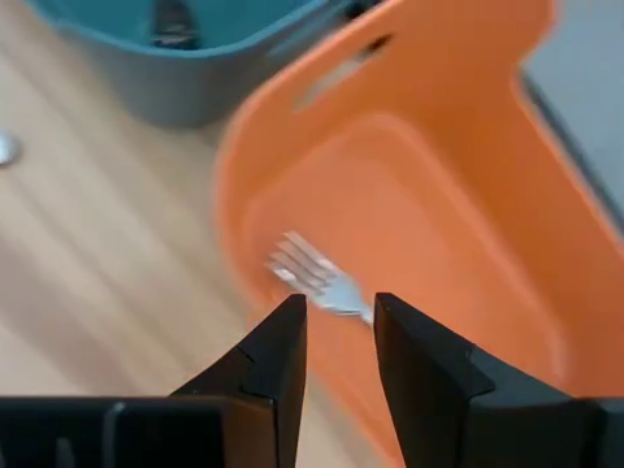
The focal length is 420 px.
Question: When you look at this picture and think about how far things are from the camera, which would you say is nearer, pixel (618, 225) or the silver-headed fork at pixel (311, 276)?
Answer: The silver-headed fork at pixel (311, 276).

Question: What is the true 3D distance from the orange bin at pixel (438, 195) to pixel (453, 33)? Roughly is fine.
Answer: 11 cm.

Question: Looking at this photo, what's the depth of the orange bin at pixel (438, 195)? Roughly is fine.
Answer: 28 cm.

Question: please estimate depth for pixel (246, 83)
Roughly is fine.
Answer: 19 cm.

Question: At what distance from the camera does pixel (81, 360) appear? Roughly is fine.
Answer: 22 cm.

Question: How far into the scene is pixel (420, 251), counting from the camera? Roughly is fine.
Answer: 28 cm.

